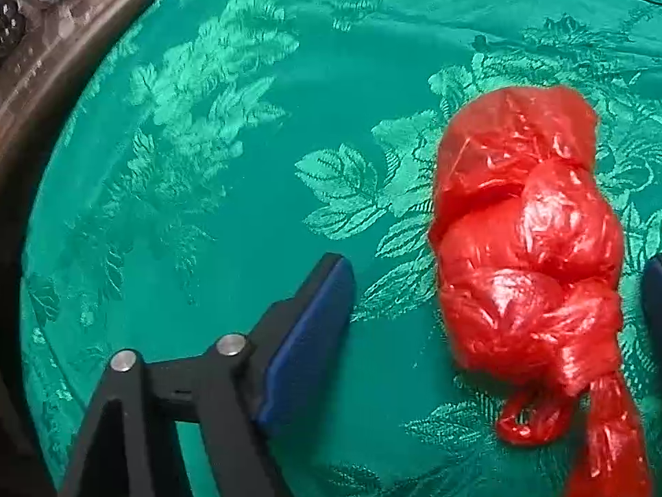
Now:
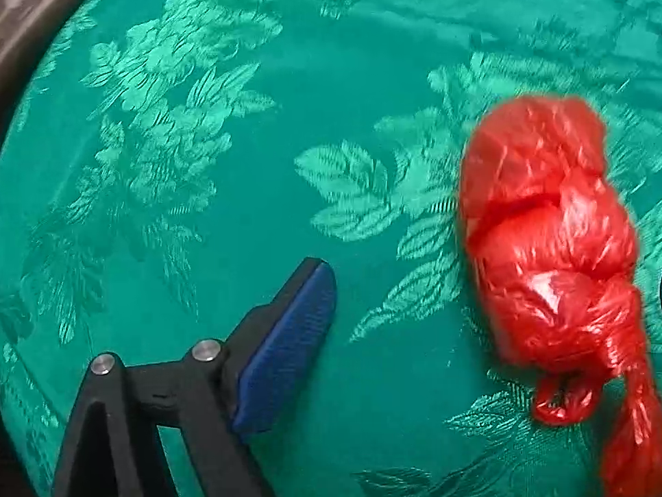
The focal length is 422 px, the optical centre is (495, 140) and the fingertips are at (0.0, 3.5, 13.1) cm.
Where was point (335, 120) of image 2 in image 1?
[337, 125]
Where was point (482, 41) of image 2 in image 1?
[487, 42]
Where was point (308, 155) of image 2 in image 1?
[307, 159]
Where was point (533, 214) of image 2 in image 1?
[495, 207]
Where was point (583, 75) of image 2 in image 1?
[590, 69]
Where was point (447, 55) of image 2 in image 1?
[451, 58]
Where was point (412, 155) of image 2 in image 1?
[403, 156]
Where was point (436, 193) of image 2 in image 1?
[423, 193]
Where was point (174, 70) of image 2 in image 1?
[200, 87]
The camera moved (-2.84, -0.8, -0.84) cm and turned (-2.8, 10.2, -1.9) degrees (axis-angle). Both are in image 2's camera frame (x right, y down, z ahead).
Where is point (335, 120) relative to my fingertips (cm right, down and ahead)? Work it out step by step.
In image 1: (337, 125)
Lens distortion: small
Corrected for the turn = (337, 125) rotated by (2.8, -10.2, 1.9) degrees = (244, 95)
Shift in x = 244 - 335 = -91 px
Pixels from centre = 244 - 495 = -251 px
Depth = (focal length · move right - pixels from centre · move ahead) / shift = (422 · (-2.84) - (-251) · (-0.84)) / (-91) = (-1198.48 - 210.84) / (-91) = -1409.32 / (-91) = 15.5 cm
Right of the camera ≈ -6.2 cm
Down from the camera ≈ -0.8 cm
Offset = (right, down, depth) - fingertips = (-6.2, -0.8, 15.5) - (0.0, 3.5, 13.1) = (-6.2, -4.3, 2.4) cm
Would the fingertips close on that exact spot? no
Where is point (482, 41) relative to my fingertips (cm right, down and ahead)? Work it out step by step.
In image 1: (487, 42)
Lens distortion: small
Corrected for the turn = (487, 42) rotated by (2.8, -10.2, 1.9) degrees = (414, 16)
Shift in x = 414 - 482 = -68 px
Pixels from centre = 414 - 495 = -81 px
Depth = (focal length · move right - pixels from centre · move ahead) / shift = (422 · (-2.84) - (-81) · (-0.84)) / (-68) = (-1198.48 - 68.04) / (-68) = -1266.52 / (-68) = 18.6 cm
Right of the camera = (x - centre x) · depth / focal length = (482 - 495) · 18.6 / 422 = -0.6 cm
Down from the camera = (y - centre y) · depth / focal length = (41 - 140) · 18.6 / 422 = -4.4 cm
Offset = (right, down, depth) - fingertips = (-0.6, -4.4, 18.6) - (0.0, 3.5, 13.1) = (-0.6, -7.9, 5.5) cm
Would the fingertips close on that exact spot? no
